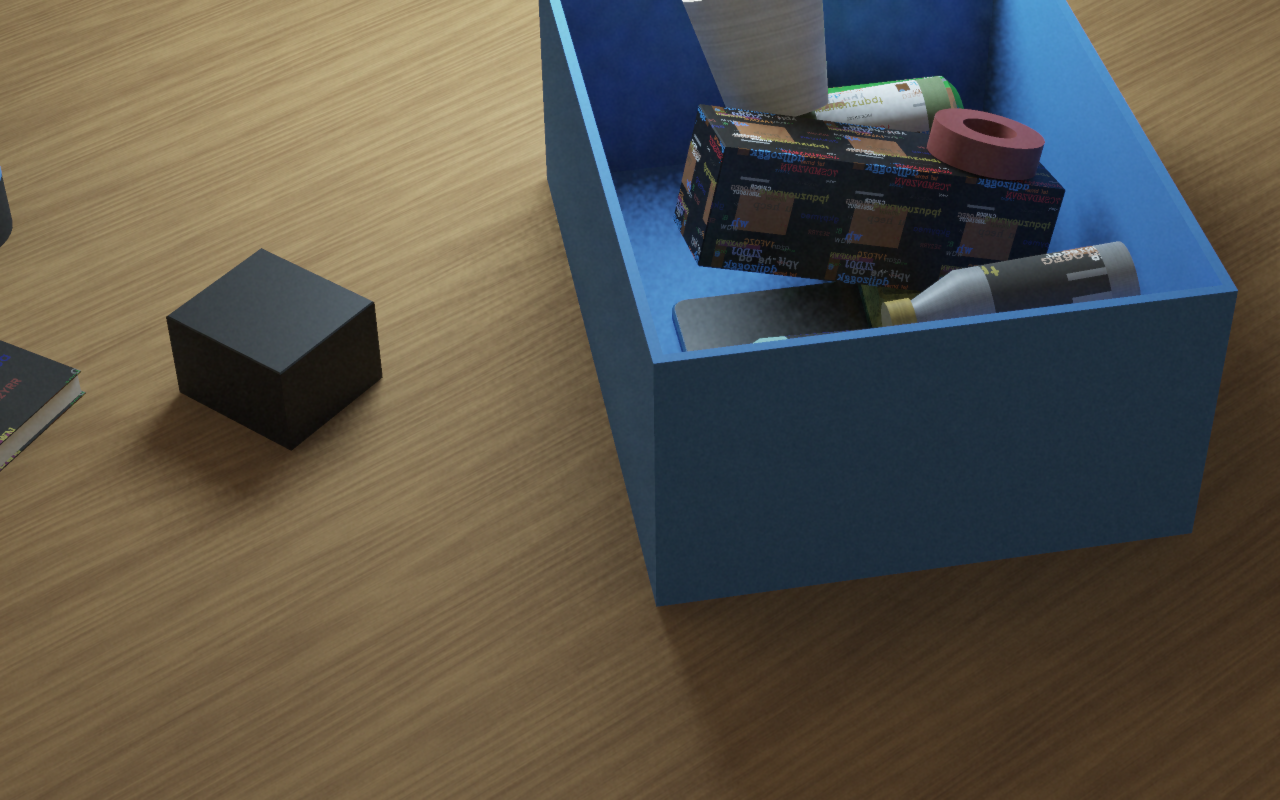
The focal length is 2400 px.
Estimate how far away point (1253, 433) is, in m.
1.39
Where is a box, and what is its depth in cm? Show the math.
Pixel: (848, 203)
Opposite edges: (681, 182), (1052, 231)
Apparent size = √((1052 − 681)² + (231 − 182)²) = 374 px
Real size ≈ 21.5 cm
Depth = focal length × real size ÷ apparent size = 2400 × 21.5 ÷ 374 = 138.0 cm
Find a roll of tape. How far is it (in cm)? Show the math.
Pixel: (985, 144)
Opposite edges: (931, 130), (1039, 157)
Apparent size = √((1039 − 931)² + (157 − 130)²) = 111 px
Real size ≈ 6.3 cm
Depth = focal length × real size ÷ apparent size = 2400 × 6.3 ÷ 111 = 136.2 cm
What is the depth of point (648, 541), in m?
1.29
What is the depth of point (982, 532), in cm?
129.5
